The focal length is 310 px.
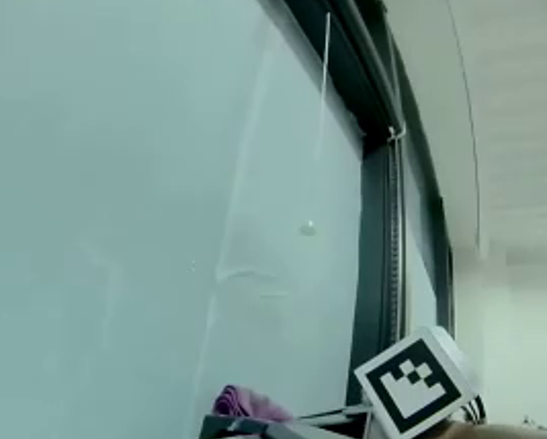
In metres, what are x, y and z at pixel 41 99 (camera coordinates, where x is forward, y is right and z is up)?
(0.184, -0.157, 0.090)

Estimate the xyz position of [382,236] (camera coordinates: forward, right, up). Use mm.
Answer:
(645, 232, -33)

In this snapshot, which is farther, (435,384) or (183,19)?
(183,19)

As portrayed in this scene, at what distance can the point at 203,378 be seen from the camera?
0.828 ft

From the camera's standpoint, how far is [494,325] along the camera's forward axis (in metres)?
2.48

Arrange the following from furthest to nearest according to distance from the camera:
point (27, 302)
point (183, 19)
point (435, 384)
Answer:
point (183, 19), point (435, 384), point (27, 302)

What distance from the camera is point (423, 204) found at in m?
1.93

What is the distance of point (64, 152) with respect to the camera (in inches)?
7.58

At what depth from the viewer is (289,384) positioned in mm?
366

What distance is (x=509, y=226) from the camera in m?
2.73

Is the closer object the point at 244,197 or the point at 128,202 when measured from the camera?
the point at 128,202

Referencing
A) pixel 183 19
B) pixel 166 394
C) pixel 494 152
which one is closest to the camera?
pixel 166 394

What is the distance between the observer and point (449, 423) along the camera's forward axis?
0.17 m

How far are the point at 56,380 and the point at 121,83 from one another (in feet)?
0.77

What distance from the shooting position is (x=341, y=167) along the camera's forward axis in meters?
0.65

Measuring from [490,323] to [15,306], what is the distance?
3.36 meters

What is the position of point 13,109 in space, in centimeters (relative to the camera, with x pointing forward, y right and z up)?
(16.6, -16.6, 7.9)

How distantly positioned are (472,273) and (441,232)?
0.96 m

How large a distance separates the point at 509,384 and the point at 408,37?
112.73 inches

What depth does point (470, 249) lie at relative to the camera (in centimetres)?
288.8

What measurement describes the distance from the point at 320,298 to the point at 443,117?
5.715 feet

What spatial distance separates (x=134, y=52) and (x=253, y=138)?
17.4 cm
